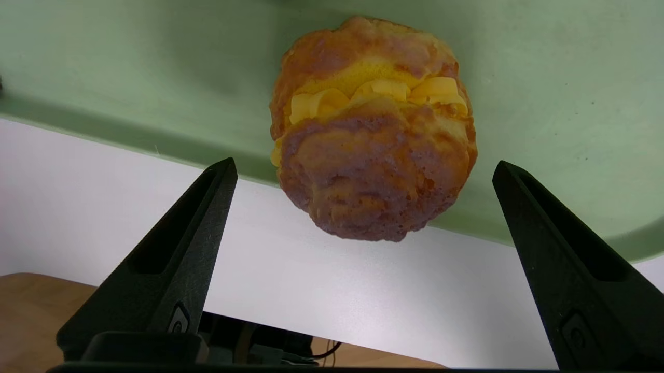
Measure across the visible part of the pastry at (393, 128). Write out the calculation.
Real size ≈ 7.1 cm
Endpoints: (270, 132), (474, 126)
Size in the image = √((474 - 270)² + (132 - 126)²) = 204 px
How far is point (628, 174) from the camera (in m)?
0.157
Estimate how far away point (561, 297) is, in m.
0.087
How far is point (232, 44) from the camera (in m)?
0.138
